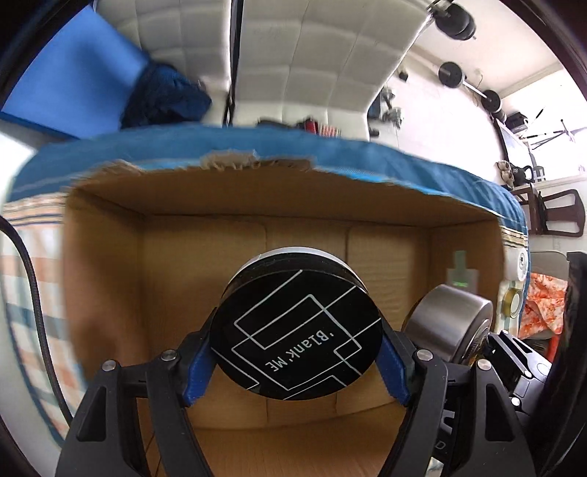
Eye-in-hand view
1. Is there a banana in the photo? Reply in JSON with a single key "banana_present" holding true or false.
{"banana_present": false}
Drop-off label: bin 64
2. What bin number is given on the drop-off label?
The drop-off label gives bin 64.
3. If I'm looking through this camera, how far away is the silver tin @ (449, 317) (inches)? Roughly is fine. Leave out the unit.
4
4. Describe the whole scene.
A black gripper holds a round item with a black printed face above a brown box on a table. A silver round container is near the gripper's right side, and a blue cloth and patterned fabric lie around the box. In the background there are pale padded panels, a light floor and some dark equipment.
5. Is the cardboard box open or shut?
Open
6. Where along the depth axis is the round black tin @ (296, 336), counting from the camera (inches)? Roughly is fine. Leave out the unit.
3
